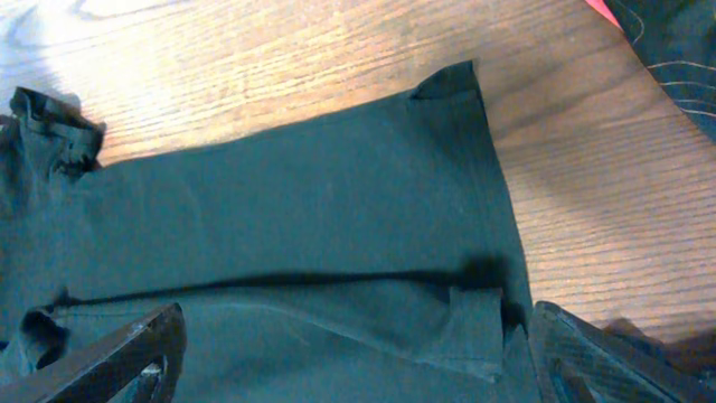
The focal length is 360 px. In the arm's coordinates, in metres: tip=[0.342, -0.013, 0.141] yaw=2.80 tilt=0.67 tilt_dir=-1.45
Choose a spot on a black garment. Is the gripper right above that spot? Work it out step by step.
Black garment: pixel (669, 26)
Going straight down, the gripper lands at: (432, 289)
Offset right in the image ≈ 0.136 m
Offset up in the image ≈ 0.147 m
Image right, in the arm's axes = (cos(yaw), sin(yaw)) = (cos(2.80), sin(2.80)) = (-0.942, 0.335)
Image up, in the arm's axes = (-sin(yaw), cos(yaw)) = (-0.335, -0.942)
Move = offset right × image right + offset up × image up = 0.136 × (-0.942, 0.335) + 0.147 × (-0.335, -0.942) = (-0.177, -0.093) m
New position = tip + move = (0.342, -0.013) + (-0.177, -0.093) = (0.165, -0.106) m
Length of the move = √((-0.177)² + (-0.093)²) = 0.200 m
Lined up (within 0.02 m)? 0.200 ≥ 0.02, so no
